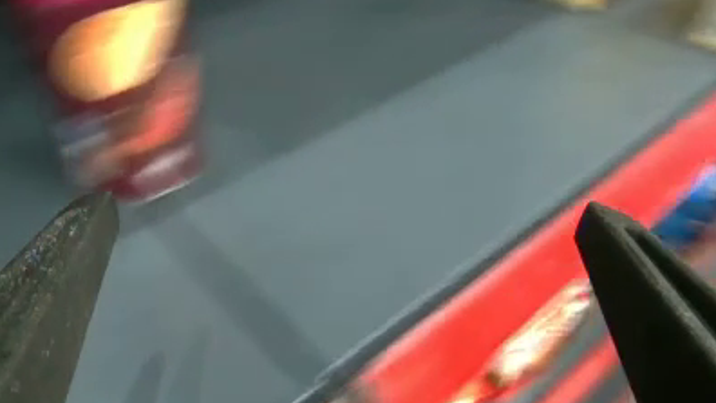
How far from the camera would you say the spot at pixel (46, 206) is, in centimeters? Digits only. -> 27.8
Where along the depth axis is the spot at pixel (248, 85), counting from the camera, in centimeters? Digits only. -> 36.6
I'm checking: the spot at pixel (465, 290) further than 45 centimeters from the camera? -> No.
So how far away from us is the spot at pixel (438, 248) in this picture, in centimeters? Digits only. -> 28.3
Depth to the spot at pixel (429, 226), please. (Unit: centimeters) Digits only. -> 29.4
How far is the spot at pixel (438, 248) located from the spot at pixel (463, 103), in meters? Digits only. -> 0.123
